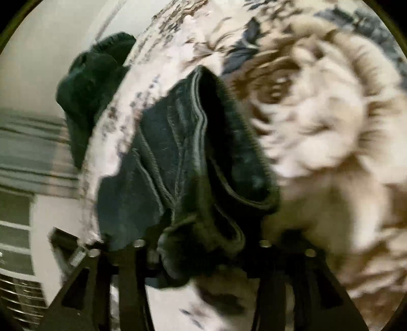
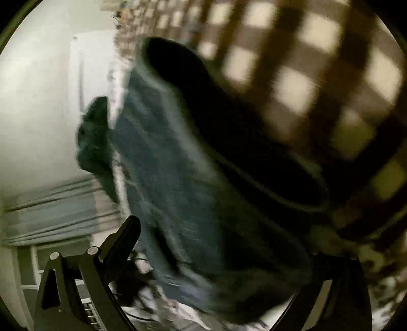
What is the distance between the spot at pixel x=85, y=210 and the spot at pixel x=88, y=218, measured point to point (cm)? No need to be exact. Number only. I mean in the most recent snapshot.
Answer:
12
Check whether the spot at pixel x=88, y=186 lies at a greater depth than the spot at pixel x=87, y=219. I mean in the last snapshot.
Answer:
yes
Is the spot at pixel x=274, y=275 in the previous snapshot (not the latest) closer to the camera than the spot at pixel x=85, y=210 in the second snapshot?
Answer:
yes
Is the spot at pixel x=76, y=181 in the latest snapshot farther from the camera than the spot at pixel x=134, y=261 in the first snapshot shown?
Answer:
yes
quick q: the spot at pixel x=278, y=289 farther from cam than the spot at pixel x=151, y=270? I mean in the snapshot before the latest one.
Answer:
no
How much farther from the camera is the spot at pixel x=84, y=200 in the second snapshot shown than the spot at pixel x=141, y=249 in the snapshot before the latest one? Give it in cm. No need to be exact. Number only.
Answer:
156
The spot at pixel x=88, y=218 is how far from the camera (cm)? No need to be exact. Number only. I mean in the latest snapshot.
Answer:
151
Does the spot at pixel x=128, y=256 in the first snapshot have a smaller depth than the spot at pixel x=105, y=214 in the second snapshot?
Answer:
yes
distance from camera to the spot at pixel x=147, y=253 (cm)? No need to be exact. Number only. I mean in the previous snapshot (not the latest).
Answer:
8
